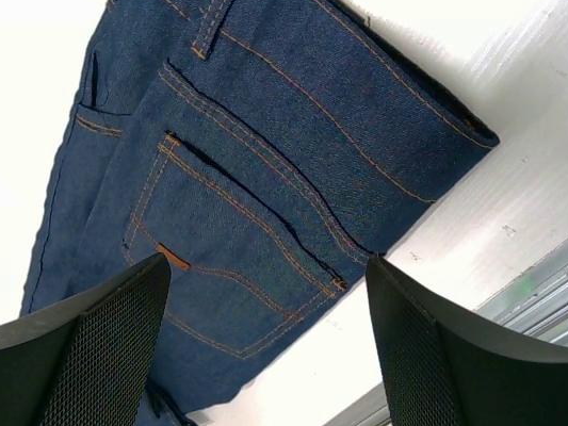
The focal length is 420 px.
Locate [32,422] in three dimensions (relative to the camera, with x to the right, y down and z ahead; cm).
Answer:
(-4.2, 3.5, 6.9)

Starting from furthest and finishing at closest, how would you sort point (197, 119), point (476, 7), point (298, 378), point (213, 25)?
point (298, 378)
point (197, 119)
point (213, 25)
point (476, 7)

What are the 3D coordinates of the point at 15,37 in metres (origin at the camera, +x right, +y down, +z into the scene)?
(-0.199, -0.130, 0.305)

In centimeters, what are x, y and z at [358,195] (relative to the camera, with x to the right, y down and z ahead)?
(4.0, -0.9, 22.5)

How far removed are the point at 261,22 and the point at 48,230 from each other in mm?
309

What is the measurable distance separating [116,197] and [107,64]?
98 millimetres

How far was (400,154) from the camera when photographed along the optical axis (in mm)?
204

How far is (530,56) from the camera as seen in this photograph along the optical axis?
7.10 inches

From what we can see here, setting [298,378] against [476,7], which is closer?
[476,7]

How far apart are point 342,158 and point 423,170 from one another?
42 mm

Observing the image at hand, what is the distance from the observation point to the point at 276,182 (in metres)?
0.248

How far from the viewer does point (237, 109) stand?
0.237 metres

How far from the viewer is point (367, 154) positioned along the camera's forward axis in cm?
21.2

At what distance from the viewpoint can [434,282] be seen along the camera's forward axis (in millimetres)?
260

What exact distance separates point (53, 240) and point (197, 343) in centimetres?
17.8

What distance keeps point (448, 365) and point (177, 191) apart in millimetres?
239

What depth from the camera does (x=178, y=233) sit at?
30.6 cm

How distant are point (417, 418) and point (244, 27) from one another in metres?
0.193

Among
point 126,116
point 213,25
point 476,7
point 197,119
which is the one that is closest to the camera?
point 476,7

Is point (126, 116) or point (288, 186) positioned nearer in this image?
point (288, 186)

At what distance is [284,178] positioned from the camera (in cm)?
24.4

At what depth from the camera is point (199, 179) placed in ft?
0.893

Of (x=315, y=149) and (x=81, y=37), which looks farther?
(x=81, y=37)
